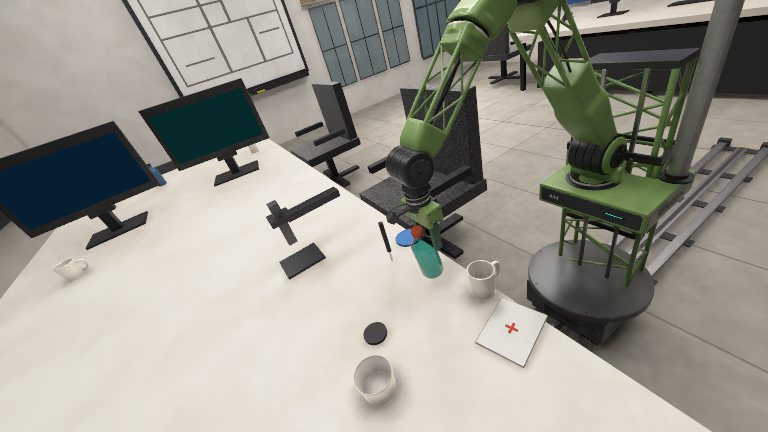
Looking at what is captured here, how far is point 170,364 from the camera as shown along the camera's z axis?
95.8cm

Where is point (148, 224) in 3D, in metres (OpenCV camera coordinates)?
(-1.530, 0.055, 1.972)

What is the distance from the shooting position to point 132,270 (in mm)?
1522

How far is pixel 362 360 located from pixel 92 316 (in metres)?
1.301

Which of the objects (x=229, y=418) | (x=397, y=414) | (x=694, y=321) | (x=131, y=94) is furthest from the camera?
(x=131, y=94)

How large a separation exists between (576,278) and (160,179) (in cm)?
310.8

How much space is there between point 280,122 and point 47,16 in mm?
2956

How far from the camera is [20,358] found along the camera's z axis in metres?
1.172

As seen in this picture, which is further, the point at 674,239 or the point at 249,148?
the point at 249,148

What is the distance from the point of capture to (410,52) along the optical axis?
6396 millimetres

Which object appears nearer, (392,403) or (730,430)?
(392,403)

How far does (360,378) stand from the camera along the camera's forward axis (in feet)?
2.410

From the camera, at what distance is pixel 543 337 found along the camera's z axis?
2.403 ft

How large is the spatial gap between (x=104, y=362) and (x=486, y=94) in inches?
210.33

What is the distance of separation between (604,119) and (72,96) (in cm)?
586.6

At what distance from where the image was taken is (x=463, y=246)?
85.53 inches

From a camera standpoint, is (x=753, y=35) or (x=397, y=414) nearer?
(x=397, y=414)

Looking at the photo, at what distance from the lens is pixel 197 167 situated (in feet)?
9.276

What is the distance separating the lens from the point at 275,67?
506.3 centimetres

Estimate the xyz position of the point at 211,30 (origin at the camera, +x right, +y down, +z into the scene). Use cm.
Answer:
(-253.0, -272.1, 445.2)

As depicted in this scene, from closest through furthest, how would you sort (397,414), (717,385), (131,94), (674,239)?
(397,414)
(717,385)
(674,239)
(131,94)

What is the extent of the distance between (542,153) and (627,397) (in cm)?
277.0

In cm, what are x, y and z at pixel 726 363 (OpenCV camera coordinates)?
(138.6, 59.7, 122.8)
